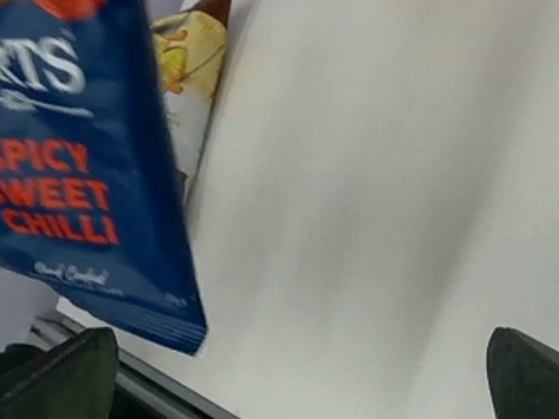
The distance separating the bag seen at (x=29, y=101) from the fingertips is 6.4 inches.
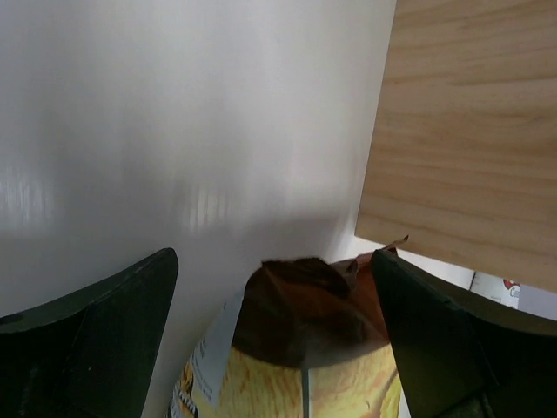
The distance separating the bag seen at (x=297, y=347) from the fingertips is 1.8 inches.
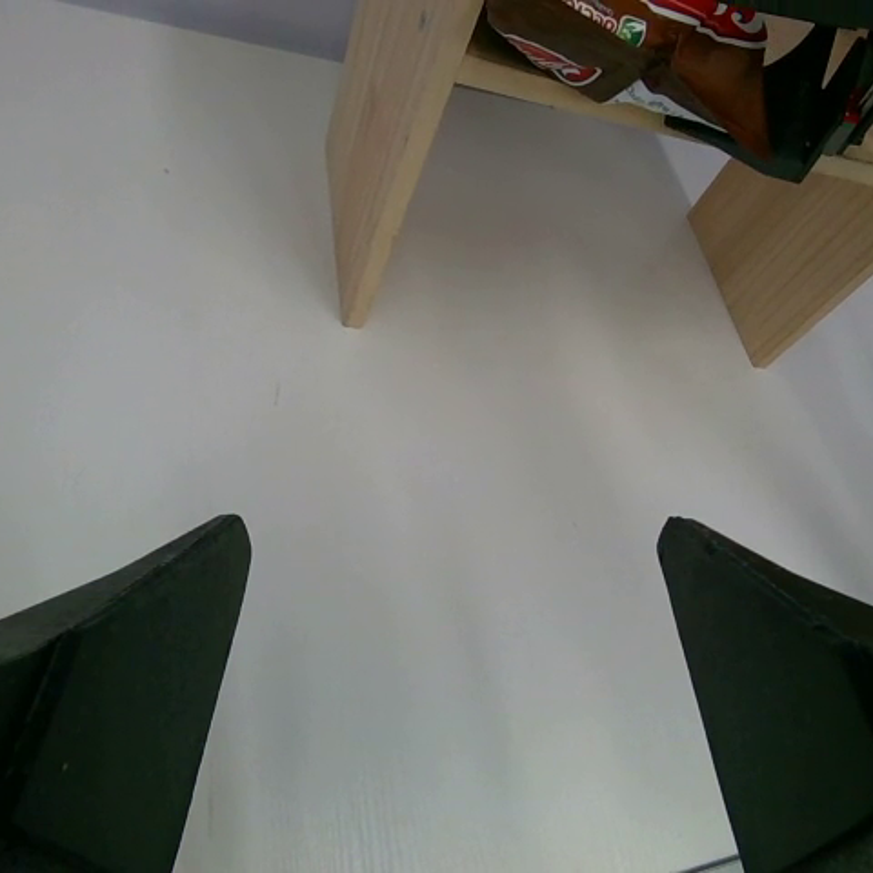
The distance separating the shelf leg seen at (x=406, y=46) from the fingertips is 13.4 inches.
